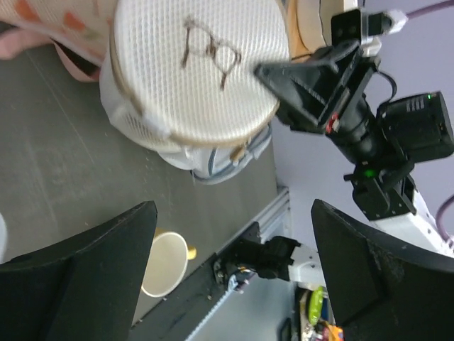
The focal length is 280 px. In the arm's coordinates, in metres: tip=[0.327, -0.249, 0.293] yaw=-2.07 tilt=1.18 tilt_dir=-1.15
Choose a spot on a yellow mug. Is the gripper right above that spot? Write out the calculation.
Yellow mug: pixel (171, 253)
Spot straight below the gripper: (30, 183)
Offset right in the picture ~ 0.140 m
Offset up in the picture ~ -0.104 m
Picture right, in the arm's axes = (cos(yaw), sin(yaw)) = (cos(-2.07), sin(-2.07)) = (-0.479, -0.878)
Picture up, in the arm's axes = (-sin(yaw), cos(yaw)) = (0.878, -0.479)
Move = offset right * picture right + offset up * picture up = 0.140 * (-0.479, -0.878) + (-0.104) * (0.878, -0.479) = (-0.158, -0.073) m
Goal = tip + move = (0.327, -0.249) + (-0.158, -0.073) = (0.169, -0.322) m
Distance to move = sqrt((-0.158)**2 + (-0.073)**2) = 0.174 m
Lined up (within 0.02 m)? 0.174 >= 0.02, so no
